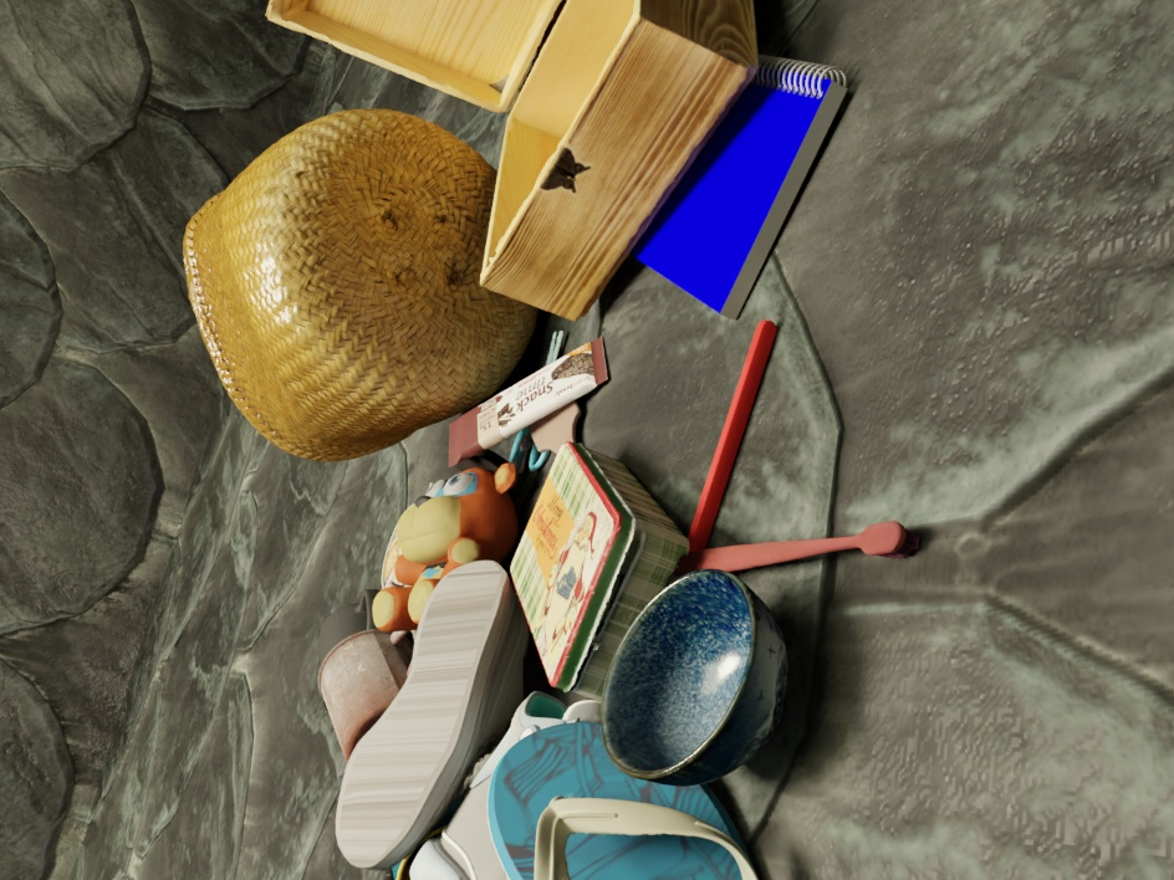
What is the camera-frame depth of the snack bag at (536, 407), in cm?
94.0
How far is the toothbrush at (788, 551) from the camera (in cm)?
61.8
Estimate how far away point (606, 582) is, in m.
0.721
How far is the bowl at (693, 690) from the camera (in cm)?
59.2
